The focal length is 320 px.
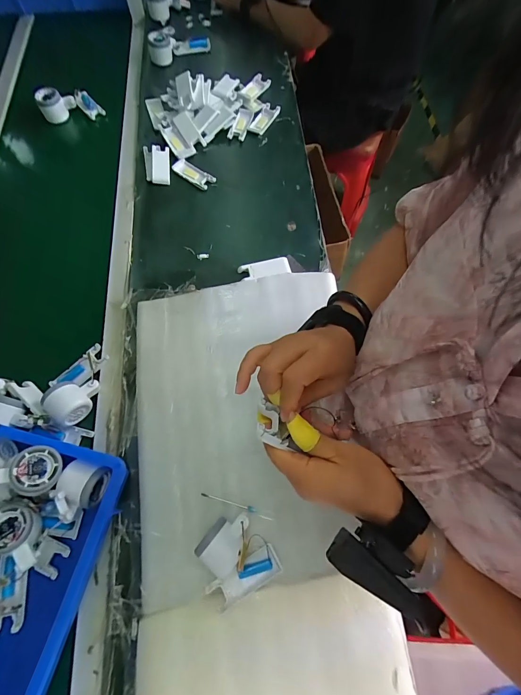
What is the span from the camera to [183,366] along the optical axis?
0.569 meters

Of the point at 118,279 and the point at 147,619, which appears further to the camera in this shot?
the point at 118,279

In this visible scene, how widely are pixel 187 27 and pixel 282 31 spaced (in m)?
0.338

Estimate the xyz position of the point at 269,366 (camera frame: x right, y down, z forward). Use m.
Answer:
(0.008, 0.017, 0.292)

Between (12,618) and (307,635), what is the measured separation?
39.4 cm

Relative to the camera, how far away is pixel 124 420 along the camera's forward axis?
53.7 centimetres

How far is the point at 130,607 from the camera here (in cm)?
45.0

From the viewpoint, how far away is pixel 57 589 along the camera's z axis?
45.1cm

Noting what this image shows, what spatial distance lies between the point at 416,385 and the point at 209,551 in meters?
0.353

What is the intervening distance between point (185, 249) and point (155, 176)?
20.4 centimetres

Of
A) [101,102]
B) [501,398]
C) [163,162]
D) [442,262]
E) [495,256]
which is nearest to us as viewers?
[501,398]

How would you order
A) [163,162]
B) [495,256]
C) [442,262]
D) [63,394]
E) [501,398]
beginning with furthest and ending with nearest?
1. [163,162]
2. [63,394]
3. [442,262]
4. [495,256]
5. [501,398]

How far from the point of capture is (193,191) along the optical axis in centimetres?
72.5

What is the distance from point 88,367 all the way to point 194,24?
103.9 cm

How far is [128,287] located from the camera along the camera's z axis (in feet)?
2.087

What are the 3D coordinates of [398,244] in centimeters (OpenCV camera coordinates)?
(16.5, -12.4, 38.9)

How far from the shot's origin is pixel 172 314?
1.994 ft

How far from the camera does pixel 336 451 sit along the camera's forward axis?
27.5cm

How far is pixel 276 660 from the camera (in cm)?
43.2

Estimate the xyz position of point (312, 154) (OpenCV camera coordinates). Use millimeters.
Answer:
(159, -596, 1001)

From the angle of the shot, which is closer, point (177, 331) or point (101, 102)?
point (177, 331)

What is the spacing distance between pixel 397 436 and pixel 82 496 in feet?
1.428
